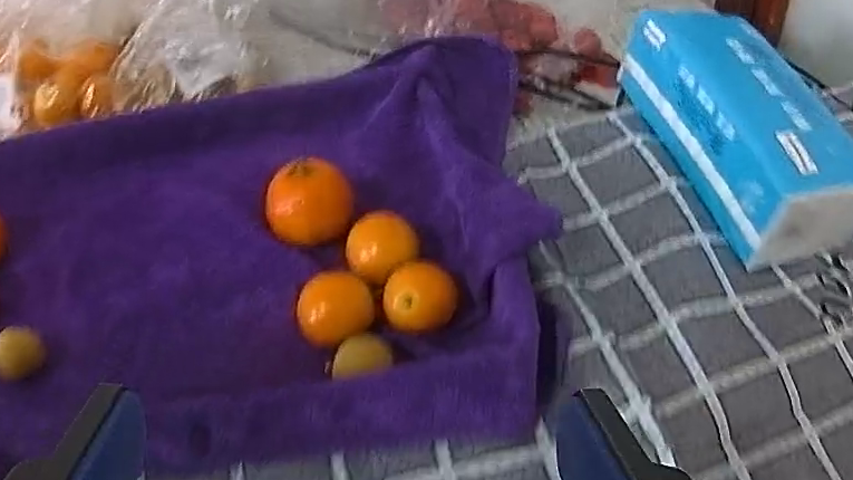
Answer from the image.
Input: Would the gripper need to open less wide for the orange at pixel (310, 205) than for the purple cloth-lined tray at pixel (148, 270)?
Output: Yes.
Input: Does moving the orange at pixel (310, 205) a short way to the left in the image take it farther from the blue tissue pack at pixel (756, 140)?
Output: Yes.
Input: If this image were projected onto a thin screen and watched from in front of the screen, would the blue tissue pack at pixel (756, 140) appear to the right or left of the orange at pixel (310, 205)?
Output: Right.
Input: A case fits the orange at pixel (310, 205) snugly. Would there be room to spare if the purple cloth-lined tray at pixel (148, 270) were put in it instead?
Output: No.
